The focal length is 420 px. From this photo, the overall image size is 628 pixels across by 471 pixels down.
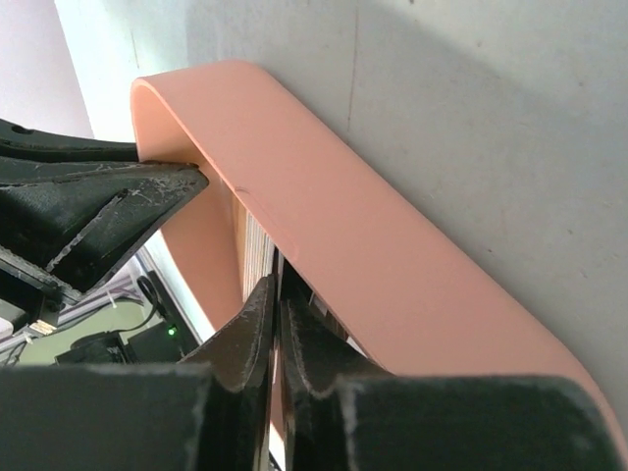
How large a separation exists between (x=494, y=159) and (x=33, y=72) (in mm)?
590

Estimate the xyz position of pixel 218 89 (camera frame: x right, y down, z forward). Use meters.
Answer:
(-0.031, -0.046, 0.132)

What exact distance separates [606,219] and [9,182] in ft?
0.61

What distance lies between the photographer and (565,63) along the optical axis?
7.6 centimetres

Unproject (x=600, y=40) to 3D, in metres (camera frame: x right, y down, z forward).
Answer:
(0.046, -0.031, 0.071)

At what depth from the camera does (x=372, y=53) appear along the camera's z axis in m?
0.11

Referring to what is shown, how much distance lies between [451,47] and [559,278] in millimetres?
54

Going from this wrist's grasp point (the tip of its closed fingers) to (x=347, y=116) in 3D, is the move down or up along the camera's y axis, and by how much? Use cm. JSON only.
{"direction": "up", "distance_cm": 5.2}

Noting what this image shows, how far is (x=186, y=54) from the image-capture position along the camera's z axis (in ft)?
0.67

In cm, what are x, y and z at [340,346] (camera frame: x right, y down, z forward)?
(0.5, 2.2, 8.5)

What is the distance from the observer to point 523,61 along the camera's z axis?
82 millimetres

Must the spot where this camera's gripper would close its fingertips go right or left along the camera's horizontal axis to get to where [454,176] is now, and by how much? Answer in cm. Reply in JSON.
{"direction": "right", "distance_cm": 4.7}

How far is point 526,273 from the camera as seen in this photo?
99 millimetres

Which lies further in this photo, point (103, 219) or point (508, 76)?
point (103, 219)

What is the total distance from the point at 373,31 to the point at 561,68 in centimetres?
4.7

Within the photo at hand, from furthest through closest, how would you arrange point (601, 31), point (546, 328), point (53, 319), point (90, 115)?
1. point (90, 115)
2. point (53, 319)
3. point (546, 328)
4. point (601, 31)

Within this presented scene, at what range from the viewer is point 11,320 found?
0.570 ft

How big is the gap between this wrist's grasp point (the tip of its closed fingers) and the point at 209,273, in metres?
0.07

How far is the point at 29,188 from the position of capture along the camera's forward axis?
0.16 meters

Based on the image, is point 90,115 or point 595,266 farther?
point 90,115

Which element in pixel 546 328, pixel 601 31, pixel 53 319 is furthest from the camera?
pixel 53 319

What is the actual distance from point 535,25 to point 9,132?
197 mm

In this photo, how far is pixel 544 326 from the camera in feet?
0.33

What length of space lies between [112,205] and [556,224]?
165 millimetres

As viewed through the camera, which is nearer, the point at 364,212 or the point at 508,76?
the point at 508,76

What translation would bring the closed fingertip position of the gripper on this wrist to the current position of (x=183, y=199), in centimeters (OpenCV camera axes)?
(-4.8, -3.4, 4.4)

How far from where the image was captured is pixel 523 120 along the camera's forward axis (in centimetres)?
8.6
